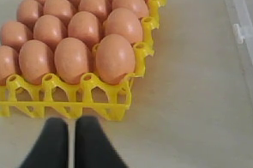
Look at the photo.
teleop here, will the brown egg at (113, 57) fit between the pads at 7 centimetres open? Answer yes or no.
yes

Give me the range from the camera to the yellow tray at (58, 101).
around 46.3 centimetres

